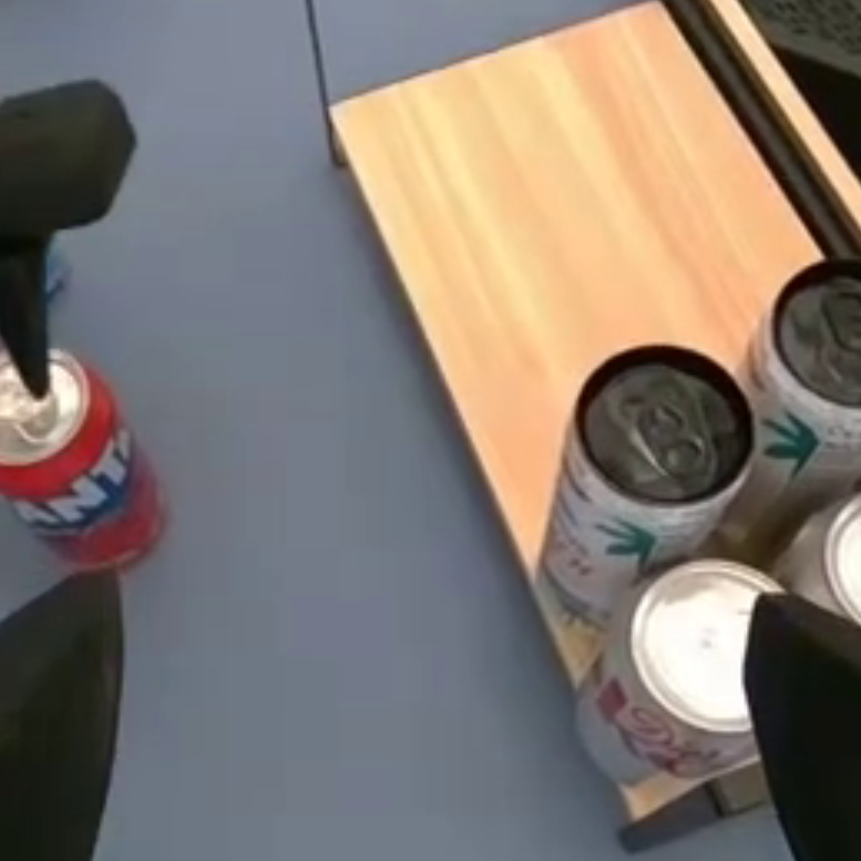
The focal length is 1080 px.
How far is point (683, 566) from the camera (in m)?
0.34
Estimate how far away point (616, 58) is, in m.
0.59
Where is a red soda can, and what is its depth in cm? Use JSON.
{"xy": [54, 453], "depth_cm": 43.0}
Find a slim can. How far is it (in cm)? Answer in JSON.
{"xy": [659, 433], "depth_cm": 33.3}
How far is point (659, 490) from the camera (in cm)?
32.6
